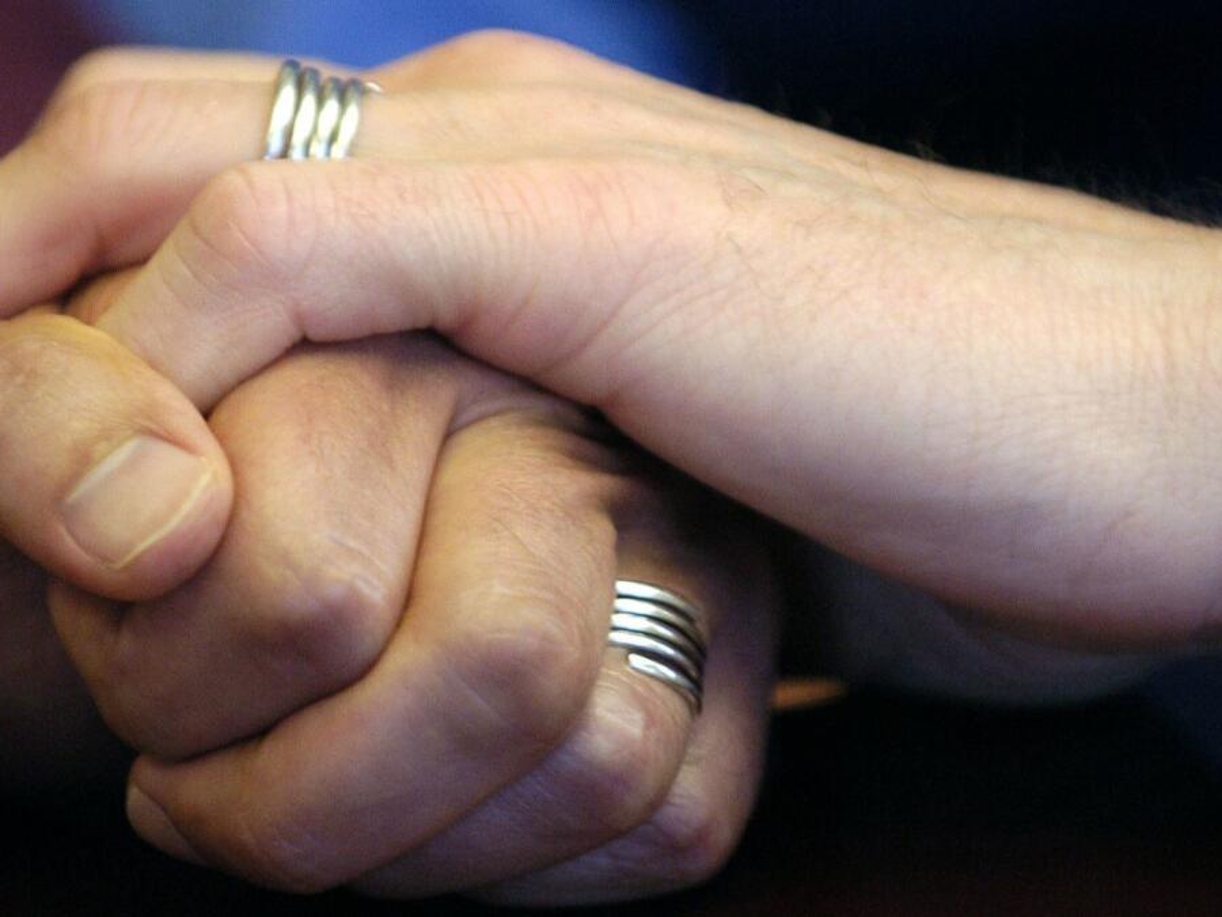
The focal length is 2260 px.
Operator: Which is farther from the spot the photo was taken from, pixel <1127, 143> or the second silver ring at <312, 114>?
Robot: pixel <1127, 143>
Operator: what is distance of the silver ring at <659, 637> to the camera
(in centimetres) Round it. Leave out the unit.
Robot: 25
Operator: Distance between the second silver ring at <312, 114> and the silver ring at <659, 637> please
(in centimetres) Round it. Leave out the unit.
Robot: 8
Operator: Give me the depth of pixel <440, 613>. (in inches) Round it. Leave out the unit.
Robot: 9
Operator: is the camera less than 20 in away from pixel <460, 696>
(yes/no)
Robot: yes
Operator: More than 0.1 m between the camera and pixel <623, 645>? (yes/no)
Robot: yes
